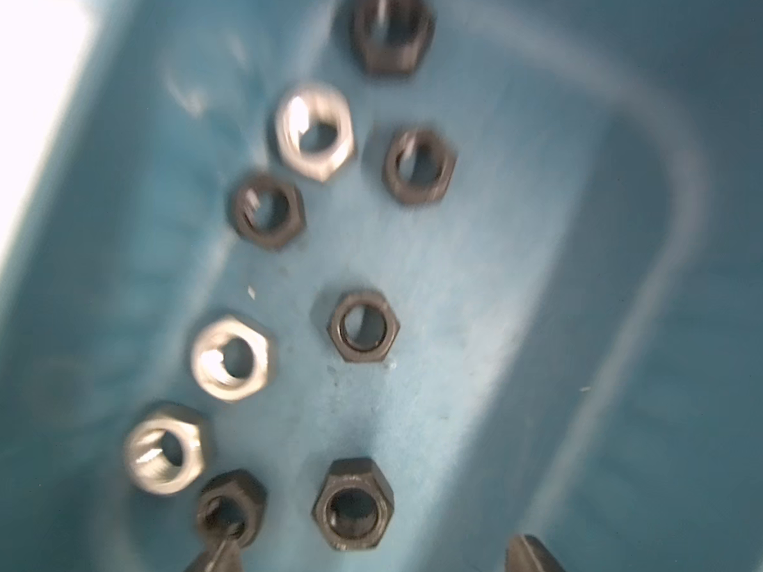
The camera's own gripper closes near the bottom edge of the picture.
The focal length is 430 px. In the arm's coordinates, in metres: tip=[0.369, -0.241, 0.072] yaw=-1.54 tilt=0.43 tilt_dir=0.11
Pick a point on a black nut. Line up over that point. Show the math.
Black nut: at (354, 507)
Where the gripper would land: (360, 471)
Error right in the image ≈ -0.002 m
Error up in the image ≈ -0.013 m
Image right, in the arm's axes = (cos(yaw), sin(yaw)) = (cos(-1.54), sin(-1.54)) = (0.031, -1.000)
Image up, in the arm's axes = (-sin(yaw), cos(yaw)) = (1.000, 0.031)
Move = error right × image right + error up × image up = -0.002 × (0.031, -1.000) + (-0.013) × (1.000, 0.031) = (-0.013, 0.002) m
New position = tip + move = (0.369, -0.241) + (-0.013, 0.002) = (0.356, -0.239) m
Length of the move = √((-0.013)² + 0.002²) = 0.013 m
Already lined up (within 0.02 m)? 0.013 < 0.02, so yes
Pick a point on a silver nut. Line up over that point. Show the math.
Silver nut: at (316, 105)
Where the gripper would land: (360, 471)
Error right in the image ≈ -0.014 m
Error up in the image ≈ 0.108 m
Image right, in the arm's axes = (cos(yaw), sin(yaw)) = (cos(-1.54), sin(-1.54)) = (0.031, -1.000)
Image up, in the arm's axes = (-sin(yaw), cos(yaw)) = (1.000, 0.031)
Move = error right × image right + error up × image up = -0.014 × (0.031, -1.000) + 0.108 × (1.000, 0.031) = (0.108, 0.017) m
New position = tip + move = (0.369, -0.241) + (0.108, 0.017) = (0.477, -0.224) m
Length of the move = √(0.108² + 0.017²) = 0.109 m
Already lined up (within 0.02 m)? 0.109 ≥ 0.02, so no
